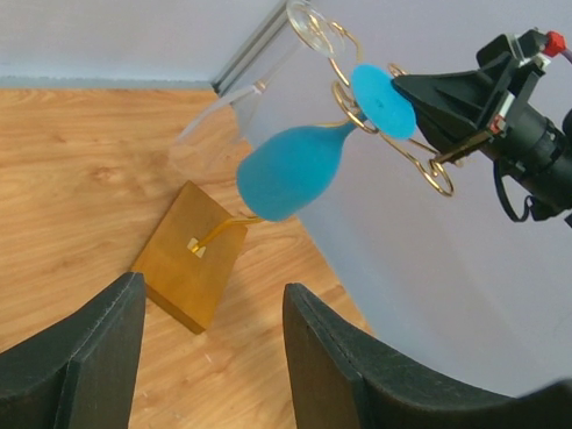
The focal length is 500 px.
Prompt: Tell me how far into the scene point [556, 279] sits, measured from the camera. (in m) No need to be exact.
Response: 0.80 metres.

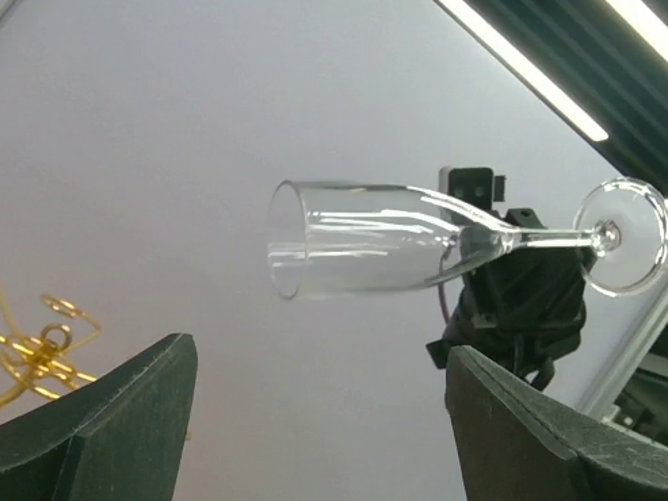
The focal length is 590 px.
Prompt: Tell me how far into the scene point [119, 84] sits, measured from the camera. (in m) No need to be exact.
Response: 0.76 metres.

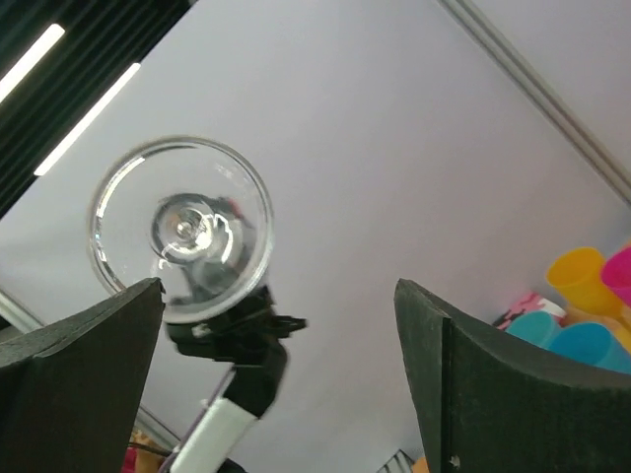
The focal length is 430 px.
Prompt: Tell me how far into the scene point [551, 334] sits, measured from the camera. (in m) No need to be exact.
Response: 0.61 metres.

